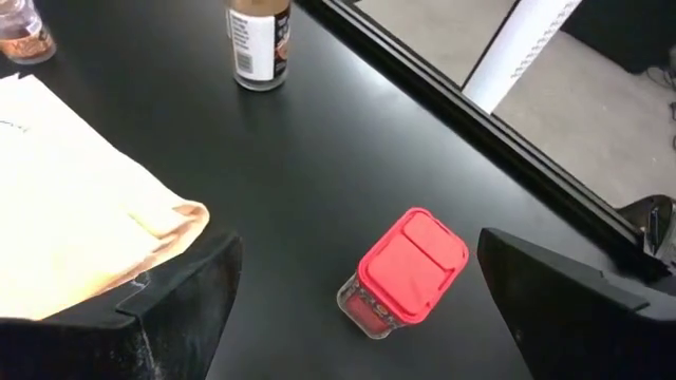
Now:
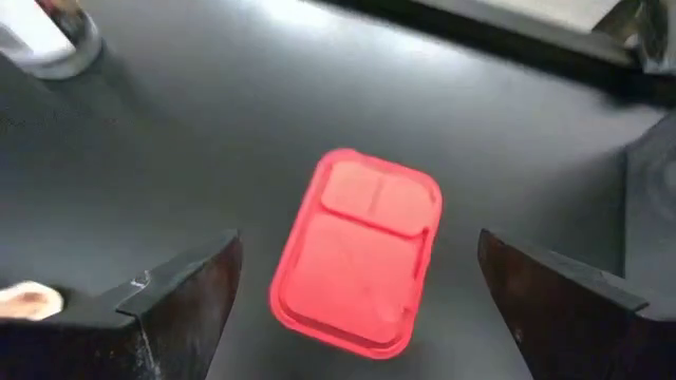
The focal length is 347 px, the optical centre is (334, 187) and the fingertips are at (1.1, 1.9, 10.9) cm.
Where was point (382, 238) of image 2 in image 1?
[429, 262]
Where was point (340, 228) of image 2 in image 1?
[409, 246]
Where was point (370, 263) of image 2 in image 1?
[418, 271]
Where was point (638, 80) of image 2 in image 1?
[637, 259]
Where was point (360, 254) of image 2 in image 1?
[415, 264]
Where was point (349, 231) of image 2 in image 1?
[413, 250]
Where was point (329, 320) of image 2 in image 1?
[386, 287]
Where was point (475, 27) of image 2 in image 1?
[526, 166]
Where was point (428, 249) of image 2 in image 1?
[451, 279]
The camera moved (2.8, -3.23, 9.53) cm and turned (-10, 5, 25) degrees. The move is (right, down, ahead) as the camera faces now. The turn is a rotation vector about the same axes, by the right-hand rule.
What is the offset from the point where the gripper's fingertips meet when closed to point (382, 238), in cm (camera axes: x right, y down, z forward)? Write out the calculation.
In image 1: (429, 262)
Lens distortion: small
Without the rotation = (429, 262) rotated by (10, -5, -25) degrees = (406, 162)
Parallax in y = 162 - 238 = -76 px
Pixels from centre = 162 - 187 = -25 px
Depth = (focal length * move down - pixels from centre * move ahead) / parallax = (347 * (-3.23) - (-25) * 9.53) / (-76) = (-1120.81 - (-238.25)) / (-76) = -882.56 / (-76) = 11.6 cm
Right of the camera = (x - centre x) * depth / focal length = (382 - 334) * 11.6 / 347 = 1.6 cm
Down from the camera = (y - centre y) * depth / focal length = (238 - 187) * 11.6 / 347 = 1.7 cm
Offset = (right, down, depth) - fingertips = (1.6, 1.7, 11.6) - (1.1, 1.9, 10.9) = (0.5, -0.2, 0.7) cm
Between the fingers? maybe
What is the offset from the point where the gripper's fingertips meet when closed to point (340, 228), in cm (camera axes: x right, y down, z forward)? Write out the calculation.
In image 1: (409, 246)
Lens distortion: small
Without the rotation = (409, 246) rotated by (10, -5, -25) degrees = (383, 156)
Parallax in y = 156 - 228 = -72 px
Pixels from centre = 156 - 187 = -31 px
Depth = (focal length * move down - pixels from centre * move ahead) / parallax = (347 * (-3.23) - (-31) * 9.53) / (-72) = (-1120.81 - (-295.43)) / (-72) = -825.38 / (-72) = 11.5 cm
Right of the camera = (x - centre x) * depth / focal length = (340 - 334) * 11.5 / 347 = 0.2 cm
Down from the camera = (y - centre y) * depth / focal length = (228 - 187) * 11.5 / 347 = 1.4 cm
Offset = (right, down, depth) - fingertips = (0.2, 1.4, 11.5) - (1.1, 1.9, 10.9) = (-0.9, -0.5, 0.6) cm
Between the fingers? maybe
